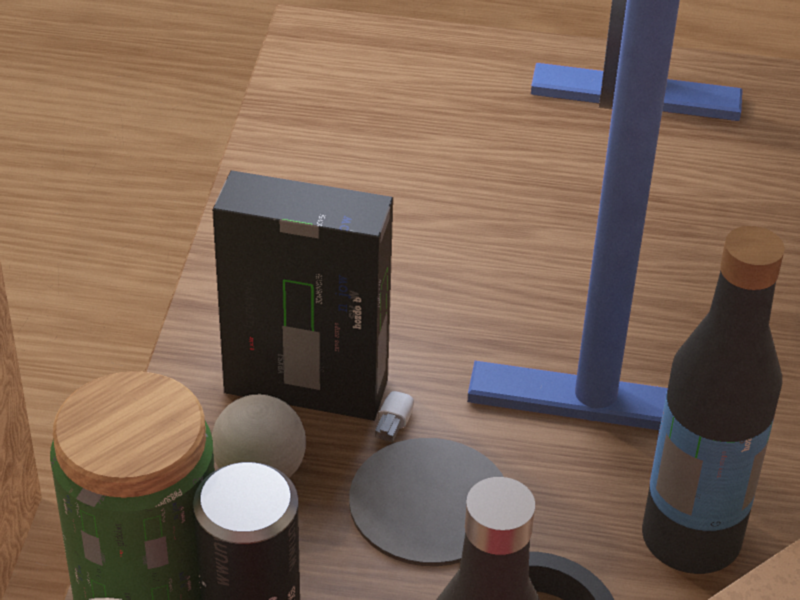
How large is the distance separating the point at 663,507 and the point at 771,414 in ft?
0.309

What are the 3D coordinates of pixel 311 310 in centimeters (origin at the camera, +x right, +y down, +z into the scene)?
(-5.3, 0.6, 106.9)

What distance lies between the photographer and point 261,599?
0.920 meters

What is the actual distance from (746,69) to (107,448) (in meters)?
0.704

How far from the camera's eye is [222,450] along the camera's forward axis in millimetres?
1051

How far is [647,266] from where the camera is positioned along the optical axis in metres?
1.236

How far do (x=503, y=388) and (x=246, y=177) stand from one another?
217mm

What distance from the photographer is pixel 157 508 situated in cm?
90.5

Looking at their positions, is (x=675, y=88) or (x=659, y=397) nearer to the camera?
(x=659, y=397)

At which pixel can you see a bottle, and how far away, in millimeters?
[718,415], 951 millimeters

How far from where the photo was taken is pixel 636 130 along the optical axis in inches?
38.14

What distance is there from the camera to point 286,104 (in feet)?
4.459

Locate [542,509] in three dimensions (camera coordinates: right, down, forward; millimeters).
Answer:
(86, 126, 1075)

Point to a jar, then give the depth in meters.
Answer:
(131,486), 0.893 meters

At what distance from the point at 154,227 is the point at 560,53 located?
0.996 m

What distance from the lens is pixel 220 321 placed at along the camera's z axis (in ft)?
3.586

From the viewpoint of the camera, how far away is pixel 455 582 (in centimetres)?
81.7

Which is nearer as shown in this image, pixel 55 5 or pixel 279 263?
pixel 279 263

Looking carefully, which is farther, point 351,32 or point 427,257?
point 351,32
